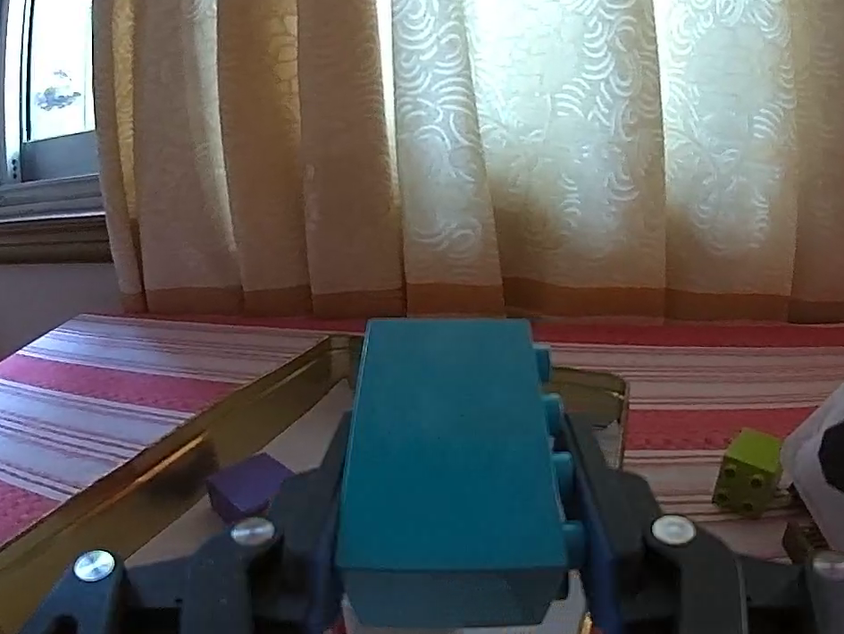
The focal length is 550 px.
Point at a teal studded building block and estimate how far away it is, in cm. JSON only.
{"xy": [451, 514], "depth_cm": 8.5}
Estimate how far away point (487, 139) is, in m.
0.512
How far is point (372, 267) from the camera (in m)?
0.508
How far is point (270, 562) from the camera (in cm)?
7.2
